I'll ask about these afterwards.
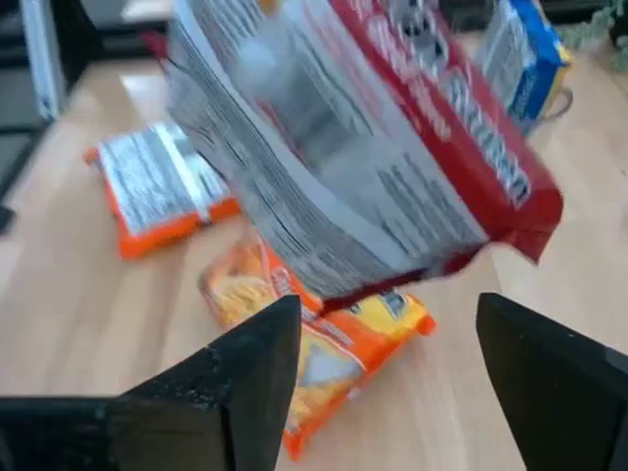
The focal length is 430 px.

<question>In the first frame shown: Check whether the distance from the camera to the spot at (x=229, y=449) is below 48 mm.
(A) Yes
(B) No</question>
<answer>B</answer>
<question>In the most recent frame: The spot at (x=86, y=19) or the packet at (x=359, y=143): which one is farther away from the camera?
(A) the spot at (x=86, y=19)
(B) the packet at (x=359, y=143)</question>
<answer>A</answer>
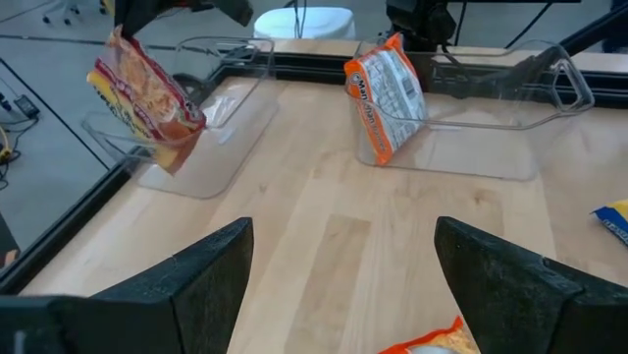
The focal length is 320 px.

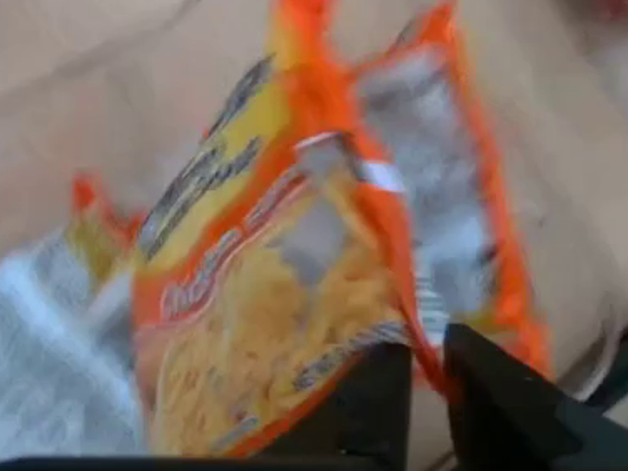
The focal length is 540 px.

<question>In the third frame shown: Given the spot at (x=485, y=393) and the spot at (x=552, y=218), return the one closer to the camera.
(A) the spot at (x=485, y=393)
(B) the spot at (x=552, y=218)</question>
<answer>A</answer>
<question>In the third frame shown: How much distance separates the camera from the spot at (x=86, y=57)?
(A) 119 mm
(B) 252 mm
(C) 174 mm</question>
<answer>B</answer>
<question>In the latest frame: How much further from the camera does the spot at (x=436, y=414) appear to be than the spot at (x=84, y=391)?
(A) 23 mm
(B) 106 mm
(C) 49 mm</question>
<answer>C</answer>
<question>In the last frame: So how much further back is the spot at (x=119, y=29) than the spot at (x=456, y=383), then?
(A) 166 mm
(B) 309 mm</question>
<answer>A</answer>
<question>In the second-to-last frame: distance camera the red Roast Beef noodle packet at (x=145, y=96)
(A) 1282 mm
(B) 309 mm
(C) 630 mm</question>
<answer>B</answer>
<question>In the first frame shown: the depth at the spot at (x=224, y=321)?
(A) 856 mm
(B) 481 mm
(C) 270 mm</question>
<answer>C</answer>
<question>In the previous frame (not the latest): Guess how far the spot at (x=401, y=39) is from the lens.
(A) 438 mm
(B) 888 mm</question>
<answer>A</answer>
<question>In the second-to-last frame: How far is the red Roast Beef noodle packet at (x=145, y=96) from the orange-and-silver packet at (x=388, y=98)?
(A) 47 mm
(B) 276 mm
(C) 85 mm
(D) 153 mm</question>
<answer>B</answer>
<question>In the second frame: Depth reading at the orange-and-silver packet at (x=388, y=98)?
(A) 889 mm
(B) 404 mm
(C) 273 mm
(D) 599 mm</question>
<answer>B</answer>
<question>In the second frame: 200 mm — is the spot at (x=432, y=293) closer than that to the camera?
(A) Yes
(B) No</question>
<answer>B</answer>
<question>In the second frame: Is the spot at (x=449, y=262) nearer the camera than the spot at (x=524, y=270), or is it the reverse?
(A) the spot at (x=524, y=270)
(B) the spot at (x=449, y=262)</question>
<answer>A</answer>
